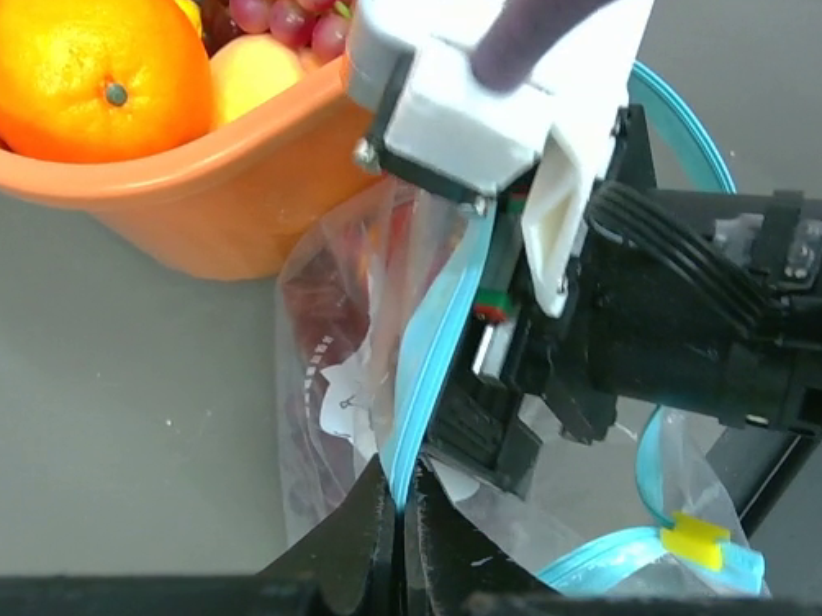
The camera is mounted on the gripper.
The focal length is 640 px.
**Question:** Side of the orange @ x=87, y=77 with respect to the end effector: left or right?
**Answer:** The orange @ x=87, y=77? left.

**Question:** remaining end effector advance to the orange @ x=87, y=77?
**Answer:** About 115 millimetres.

